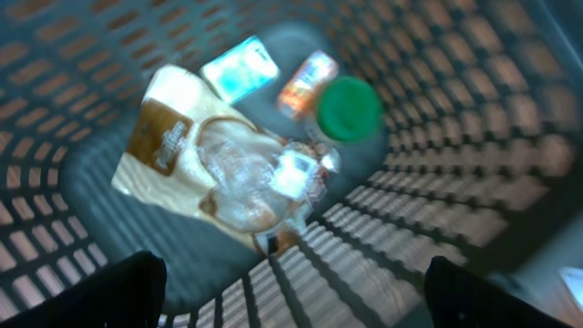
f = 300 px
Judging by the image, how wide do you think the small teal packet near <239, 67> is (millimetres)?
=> 54 mm, roughly.
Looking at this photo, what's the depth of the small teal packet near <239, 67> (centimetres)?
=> Roughly 34.2 cm.
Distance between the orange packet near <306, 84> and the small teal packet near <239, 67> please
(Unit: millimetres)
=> Best guess: 81 mm.
